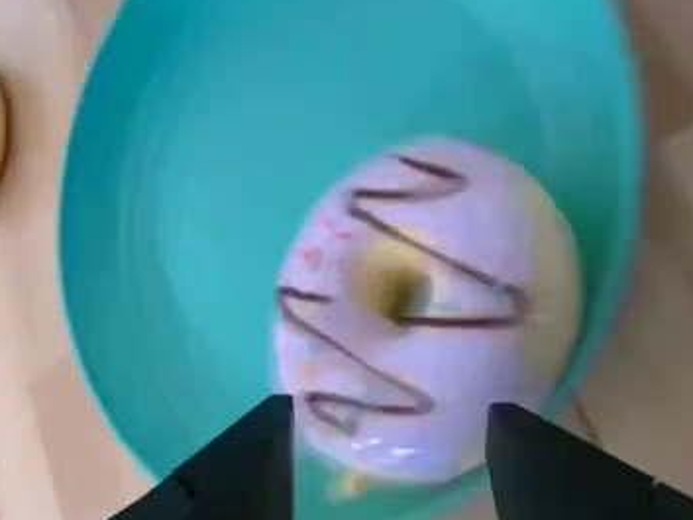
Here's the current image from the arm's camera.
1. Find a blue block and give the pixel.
not in frame
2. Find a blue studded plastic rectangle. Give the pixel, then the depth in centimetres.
not found
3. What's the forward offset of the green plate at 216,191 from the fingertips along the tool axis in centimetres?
12.6 centimetres
